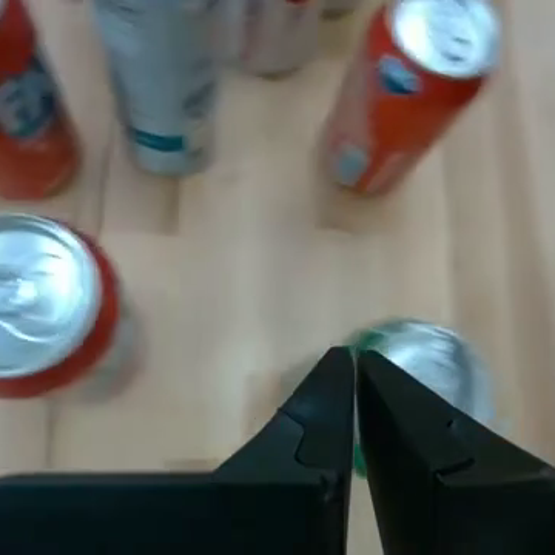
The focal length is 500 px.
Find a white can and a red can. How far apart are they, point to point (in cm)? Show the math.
White can: pixel (156, 31), depth: about 18.9 cm
Red can: pixel (426, 56), depth: about 22.2 cm
Difference in the image plane: about 11.1 cm
Depth difference = 22.2 - 18.9 = 3.3 cm
Total distance = sqrt(difference in the image plane^2 + depth difference^2) = sqrt(11.1^2 + 3.3^2) = 11.6 cm
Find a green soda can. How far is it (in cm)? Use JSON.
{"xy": [420, 346], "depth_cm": 18.2}
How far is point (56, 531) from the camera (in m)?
0.035
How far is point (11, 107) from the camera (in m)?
0.208
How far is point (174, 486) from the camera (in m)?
0.034
